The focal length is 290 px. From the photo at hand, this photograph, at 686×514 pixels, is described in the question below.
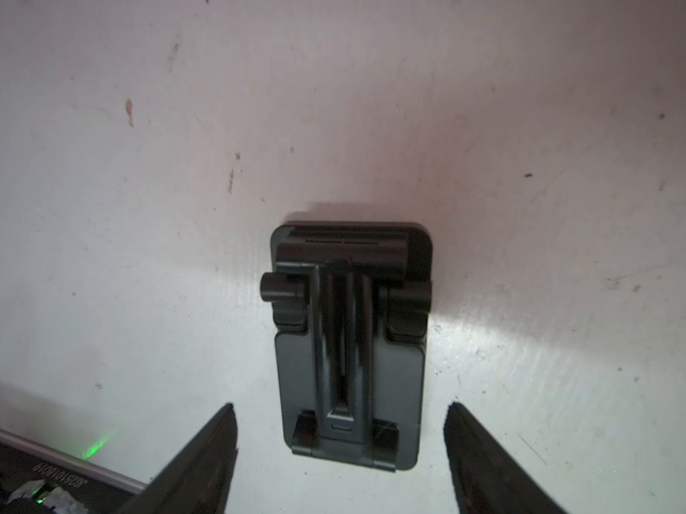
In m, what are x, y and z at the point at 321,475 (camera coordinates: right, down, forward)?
(-0.013, 0.125, 0.176)

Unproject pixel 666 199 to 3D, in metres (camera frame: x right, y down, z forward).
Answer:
(0.117, -0.019, 0.103)

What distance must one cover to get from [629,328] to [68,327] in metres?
0.300

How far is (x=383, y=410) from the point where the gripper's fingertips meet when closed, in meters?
0.049

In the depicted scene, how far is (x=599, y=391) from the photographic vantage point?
0.127 m

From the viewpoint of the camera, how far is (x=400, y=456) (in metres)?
0.143

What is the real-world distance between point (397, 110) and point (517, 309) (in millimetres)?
94

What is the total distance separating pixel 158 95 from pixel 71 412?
219 millimetres

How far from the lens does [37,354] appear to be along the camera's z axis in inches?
7.79

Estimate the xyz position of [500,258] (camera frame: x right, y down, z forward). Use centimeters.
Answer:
(6.6, 0.0, 12.1)

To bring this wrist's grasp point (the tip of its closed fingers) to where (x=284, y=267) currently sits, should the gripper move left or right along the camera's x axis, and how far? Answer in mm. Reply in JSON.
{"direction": "left", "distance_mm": 24}

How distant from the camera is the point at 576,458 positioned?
0.138 m

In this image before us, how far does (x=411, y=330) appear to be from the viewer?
120 millimetres

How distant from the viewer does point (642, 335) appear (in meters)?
0.117

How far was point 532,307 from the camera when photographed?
0.124 m

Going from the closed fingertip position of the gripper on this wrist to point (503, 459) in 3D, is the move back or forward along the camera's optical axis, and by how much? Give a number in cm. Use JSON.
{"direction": "back", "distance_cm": 2.6}

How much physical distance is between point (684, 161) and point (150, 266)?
234 millimetres

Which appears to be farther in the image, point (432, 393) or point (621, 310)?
point (432, 393)

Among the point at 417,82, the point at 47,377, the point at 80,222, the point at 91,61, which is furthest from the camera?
the point at 47,377

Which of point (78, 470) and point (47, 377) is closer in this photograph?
point (47, 377)

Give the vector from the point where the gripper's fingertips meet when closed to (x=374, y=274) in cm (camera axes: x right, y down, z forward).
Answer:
(1.0, -4.4, 1.0)

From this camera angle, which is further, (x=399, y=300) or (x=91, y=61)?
(x=91, y=61)

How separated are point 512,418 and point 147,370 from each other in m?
0.208

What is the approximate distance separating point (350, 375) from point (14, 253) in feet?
0.707

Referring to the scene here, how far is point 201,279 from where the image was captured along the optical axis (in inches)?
6.04

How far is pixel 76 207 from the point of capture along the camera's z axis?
0.157 meters

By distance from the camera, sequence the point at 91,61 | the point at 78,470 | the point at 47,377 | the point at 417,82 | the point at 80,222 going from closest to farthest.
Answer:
the point at 417,82 → the point at 91,61 → the point at 80,222 → the point at 47,377 → the point at 78,470
